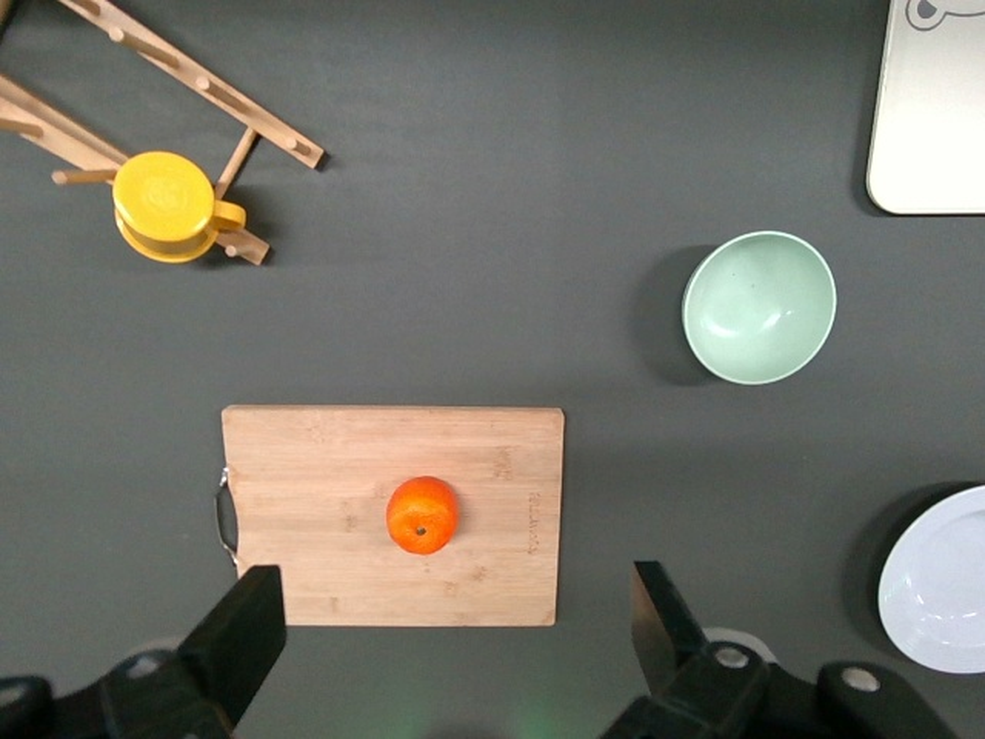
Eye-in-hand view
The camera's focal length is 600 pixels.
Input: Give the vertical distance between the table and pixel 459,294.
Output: 0mm
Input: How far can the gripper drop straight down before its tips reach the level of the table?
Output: 420mm
